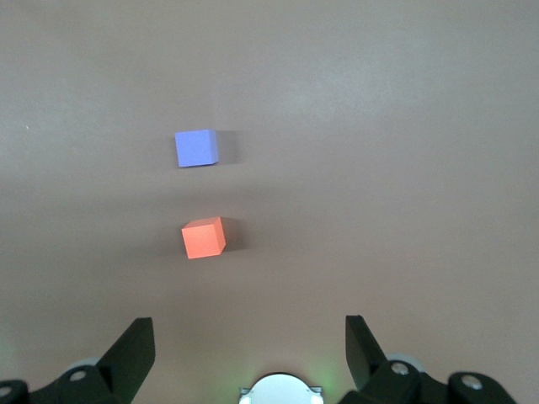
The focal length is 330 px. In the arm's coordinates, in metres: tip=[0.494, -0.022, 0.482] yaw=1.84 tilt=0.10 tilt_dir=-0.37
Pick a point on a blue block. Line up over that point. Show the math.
Blue block: pixel (195, 145)
Where the gripper would land: (278, 185)
Offset right in the picture ≈ -0.142 m
Offset up in the picture ≈ 0.080 m
Picture right, in the arm's axes = (cos(yaw), sin(yaw)) = (cos(1.84), sin(1.84)) = (-0.266, 0.964)
Picture up, in the arm's axes = (-sin(yaw), cos(yaw)) = (-0.964, -0.266)
Move = offset right × picture right + offset up × picture up = -0.142 × (-0.266, 0.964) + 0.080 × (-0.964, -0.266) = (-0.039, -0.158) m
Goal = tip + move = (0.494, -0.022) + (-0.039, -0.158) = (0.455, -0.180) m
Length of the move = √((-0.039)² + (-0.158)²) = 0.163 m
Lined up to begin with (within 0.02 m)? 0.163 ≥ 0.02, so no
